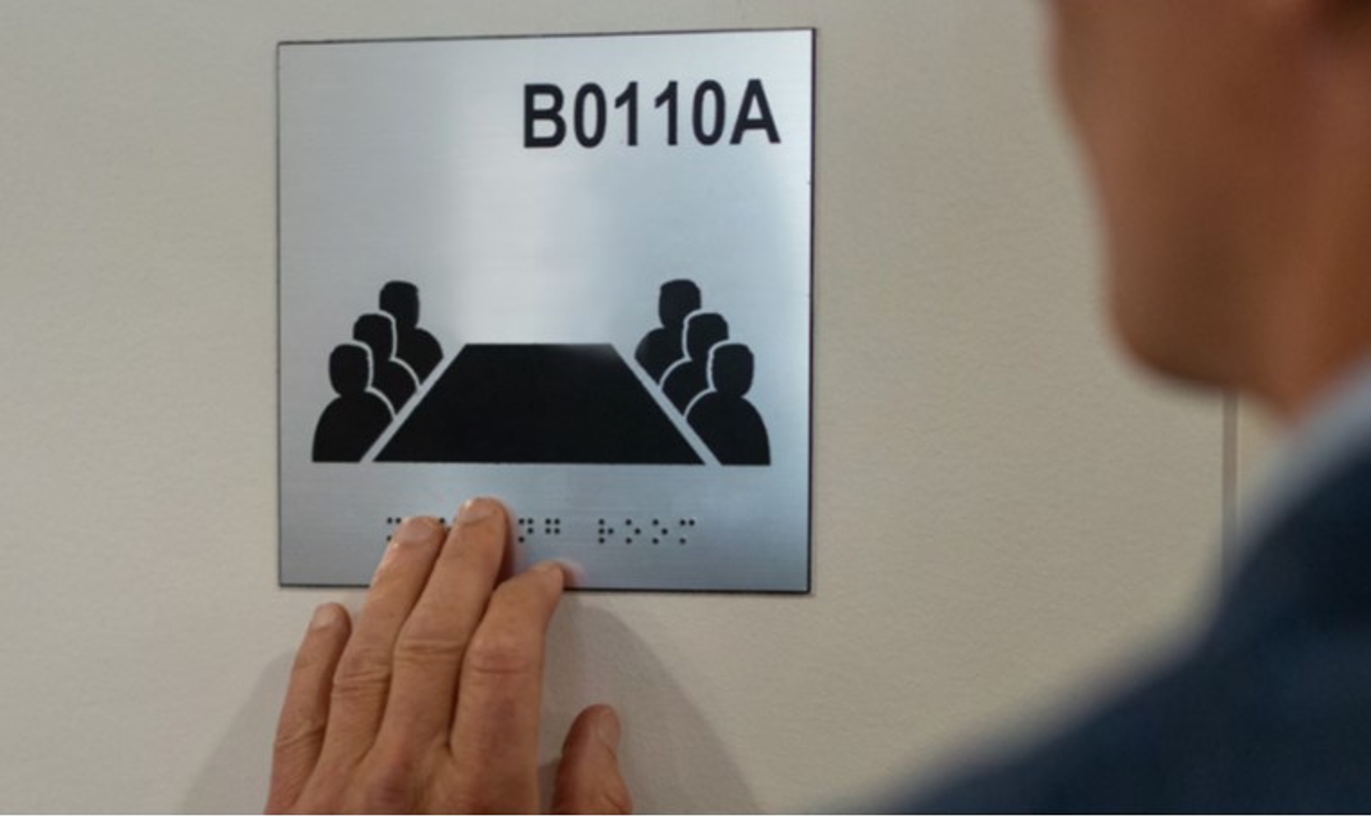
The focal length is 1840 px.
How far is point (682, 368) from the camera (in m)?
0.51
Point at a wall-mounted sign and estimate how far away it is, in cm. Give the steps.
Pixel: (553, 300)
Edge pixels: (279, 74), (806, 510)
Size in the image = √((806 − 279)² + (510 − 74)²) = 684 px
True size ≈ 19.1 cm
Depth = focal length × true size ÷ size in the image = 1840 × 19.1 ÷ 684 = 51.4 cm
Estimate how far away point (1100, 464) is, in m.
0.50
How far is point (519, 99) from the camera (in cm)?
51.4
